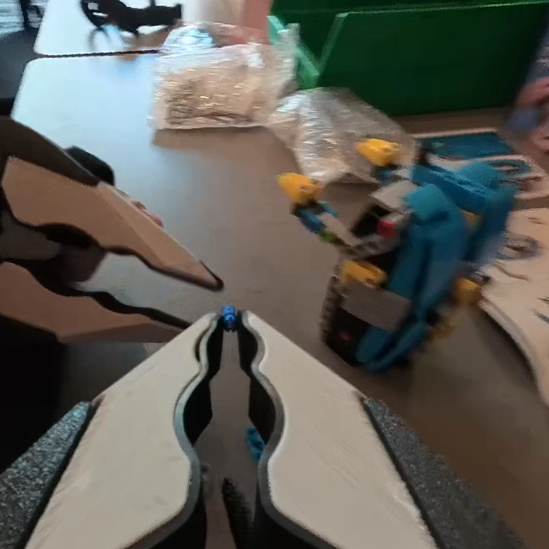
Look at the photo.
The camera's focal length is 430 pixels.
Q: Distance of pixel (499, 7) from camera < 100 cm? (yes/no)
A: yes
Q: Camera distance of the table at (533, 483), in cm? Number only.
A: 23
Q: If I'm looking through this camera, how far away is pixel (20, 285), in cm? Number only.
A: 18
